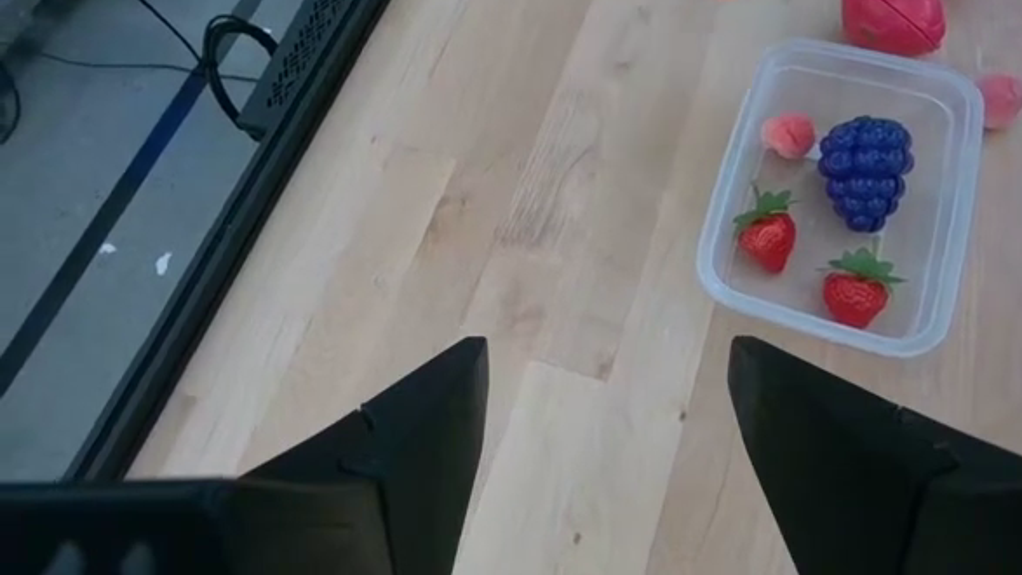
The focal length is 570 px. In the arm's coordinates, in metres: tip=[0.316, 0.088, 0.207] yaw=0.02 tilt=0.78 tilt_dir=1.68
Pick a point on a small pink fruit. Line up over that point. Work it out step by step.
Small pink fruit: at (787, 131)
Spot straight below the gripper: (619, 468)
Error right in the picture ≈ 0.111 m
Error up in the picture ≈ 0.189 m
Picture right, in the arm's axes = (cos(yaw), sin(yaw)) = (cos(0.02), sin(0.02)) = (1.000, 0.020)
Picture up, in the arm's axes = (-sin(yaw), cos(yaw)) = (-0.020, 1.000)
Move = error right × picture right + error up × picture up = 0.111 × (1.000, 0.020) + 0.189 × (-0.020, 1.000) = (0.107, 0.191) m
Target = tip + move = (0.316, 0.088) + (0.107, 0.191) = (0.423, 0.279) m
Length of the move = √(0.107² + 0.191²) = 0.219 m
Lined up before the move (within 0.02 m)? 0.219 ≥ 0.02, so no
